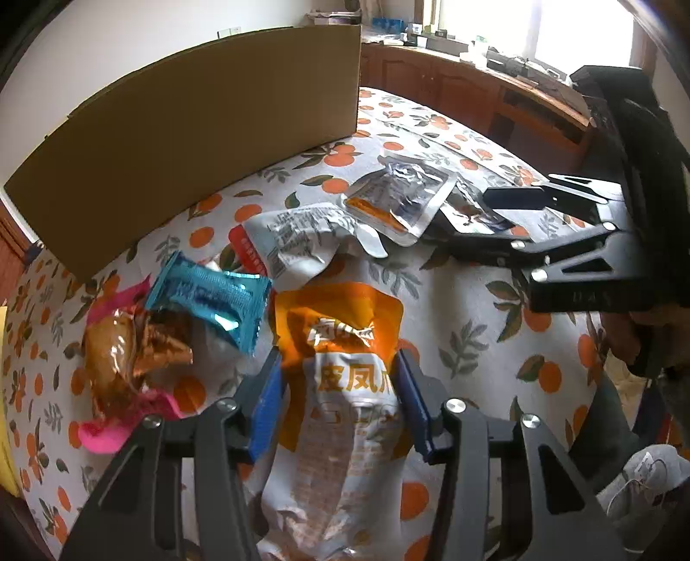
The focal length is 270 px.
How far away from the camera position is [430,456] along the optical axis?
0.195ft

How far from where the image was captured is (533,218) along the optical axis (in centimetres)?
19.2

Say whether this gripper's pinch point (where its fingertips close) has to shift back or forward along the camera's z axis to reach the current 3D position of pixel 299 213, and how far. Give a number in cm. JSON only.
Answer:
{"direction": "forward", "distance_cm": 2.7}

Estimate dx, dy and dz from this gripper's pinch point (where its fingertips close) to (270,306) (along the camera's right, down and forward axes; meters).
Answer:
(-0.039, -0.024, 0.008)

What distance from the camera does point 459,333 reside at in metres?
0.137

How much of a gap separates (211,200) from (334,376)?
0.185 m

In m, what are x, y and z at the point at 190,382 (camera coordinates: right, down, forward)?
(-0.082, 0.052, 0.118)

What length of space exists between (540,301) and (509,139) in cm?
141.0

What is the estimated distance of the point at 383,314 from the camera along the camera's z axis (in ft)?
0.368

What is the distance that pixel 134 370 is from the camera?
97 mm

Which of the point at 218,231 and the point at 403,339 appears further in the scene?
the point at 218,231

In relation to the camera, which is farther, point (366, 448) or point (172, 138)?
point (172, 138)

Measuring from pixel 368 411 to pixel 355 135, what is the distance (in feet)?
0.891

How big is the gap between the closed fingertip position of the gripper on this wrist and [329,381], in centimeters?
4.1

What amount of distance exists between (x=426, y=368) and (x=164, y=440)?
120 mm

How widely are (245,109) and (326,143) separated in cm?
10.4

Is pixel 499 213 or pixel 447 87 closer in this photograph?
pixel 499 213

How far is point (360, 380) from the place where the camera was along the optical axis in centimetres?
9.0

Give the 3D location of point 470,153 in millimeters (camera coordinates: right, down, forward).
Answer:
(144, -150, 248)

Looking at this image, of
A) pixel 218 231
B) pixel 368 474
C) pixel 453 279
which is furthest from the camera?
pixel 218 231

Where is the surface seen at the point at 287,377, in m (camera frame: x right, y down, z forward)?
(-0.022, 0.037, 0.101)

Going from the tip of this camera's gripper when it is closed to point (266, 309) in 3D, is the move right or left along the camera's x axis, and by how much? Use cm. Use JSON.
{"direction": "left", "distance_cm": 4.1}

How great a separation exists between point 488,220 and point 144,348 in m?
0.226

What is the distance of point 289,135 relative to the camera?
0.670 ft

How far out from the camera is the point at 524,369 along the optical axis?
0.403 feet

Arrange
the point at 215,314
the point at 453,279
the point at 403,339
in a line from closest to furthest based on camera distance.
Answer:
1. the point at 215,314
2. the point at 403,339
3. the point at 453,279

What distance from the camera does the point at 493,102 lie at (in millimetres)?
856
